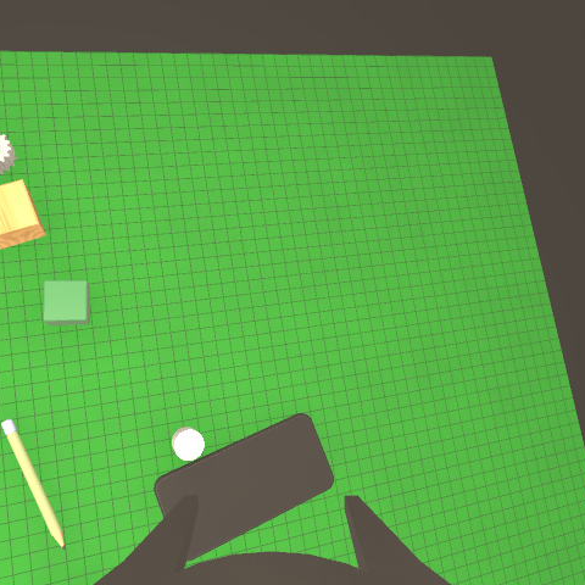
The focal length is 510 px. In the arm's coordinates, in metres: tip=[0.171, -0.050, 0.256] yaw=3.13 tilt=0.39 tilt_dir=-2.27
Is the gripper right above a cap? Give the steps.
Cap: at (188, 444)
Where the gripper would land: (190, 431)
Error right in the image ~ -0.002 m
Error up in the image ~ -0.010 m
Image right, in the arm's axes = (cos(yaw), sin(yaw)) = (cos(3.13), sin(3.13)) = (-1.000, 0.012)
Image up, in the arm's axes = (-sin(yaw), cos(yaw)) = (-0.012, -1.000)
Move = error right * image right + error up * image up = -0.002 * (-1.000, 0.012) + (-0.010) * (-0.012, -1.000) = (0.002, 0.010) m
Goal = tip + move = (0.171, -0.050) + (0.002, 0.010) = (0.173, -0.040) m
Distance to move = sqrt(0.002**2 + 0.010**2) = 0.010 m
Lined up (within 0.02 m)? 0.010 < 0.02, so yes
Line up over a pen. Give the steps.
Pen: at (33, 480)
Where the gripper would land: (190, 431)
Error right in the image ~ -0.118 m
Error up in the image ~ -0.036 m
Image right, in the arm's axes = (cos(yaw), sin(yaw)) = (cos(3.13), sin(3.13)) = (-1.000, 0.012)
Image up, in the arm's axes = (-sin(yaw), cos(yaw)) = (-0.012, -1.000)
Move = error right * image right + error up * image up = -0.118 * (-1.000, 0.012) + (-0.036) * (-0.012, -1.000) = (0.118, 0.035) m
Goal = tip + move = (0.171, -0.050) + (0.118, 0.035) = (0.289, -0.015) m
Distance to move = sqrt(0.118**2 + 0.035**2) = 0.123 m
Lined up already (within 0.02 m)? 0.123 >= 0.02, so no
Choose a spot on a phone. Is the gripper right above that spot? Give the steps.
Phone: at (249, 482)
Where the gripper would land: (190, 431)
Error right in the image ~ 0.053 m
Error up in the image ~ -0.044 m
Image right, in the arm's axes = (cos(yaw), sin(yaw)) = (cos(3.13), sin(3.13)) = (-1.000, 0.012)
Image up, in the arm's axes = (-sin(yaw), cos(yaw)) = (-0.012, -1.000)
Move = error right * image right + error up * image up = 0.053 * (-1.000, 0.012) + (-0.044) * (-0.012, -1.000) = (-0.052, 0.045) m
Goal = tip + move = (0.171, -0.050) + (-0.052, 0.045) = (0.119, -0.005) m
Distance to move = sqrt((-0.052)**2 + 0.045**2) = 0.069 m
Lined up (within 0.02 m)? 0.069 >= 0.02, so no
